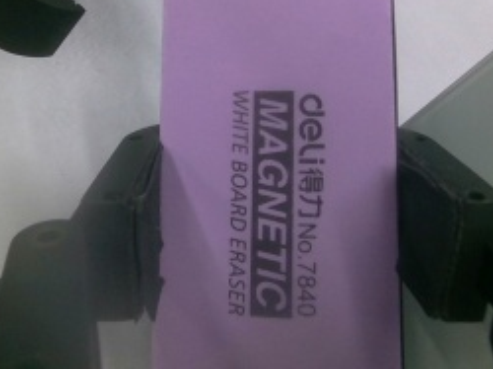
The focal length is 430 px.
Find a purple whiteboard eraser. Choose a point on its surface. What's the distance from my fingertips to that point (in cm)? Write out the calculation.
Where the fingertips would meet: at (267, 156), depth ≈ 11.2 cm
Purple whiteboard eraser: at (279, 300), depth ≈ 8.4 cm
Ahead = object depth − fingertip depth = 8.4 − 11.2 = -2.8 cm
Right of the fingertips ≈ 0.0 cm
Down from the fingertips ≈ 2.7 cm
Distance = √(ahead² + right² + down²) = √((-2.8)² + 0.0² + 2.7²) = 3.9 cm
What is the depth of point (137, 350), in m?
0.118
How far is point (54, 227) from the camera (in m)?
0.069
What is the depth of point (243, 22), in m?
0.088
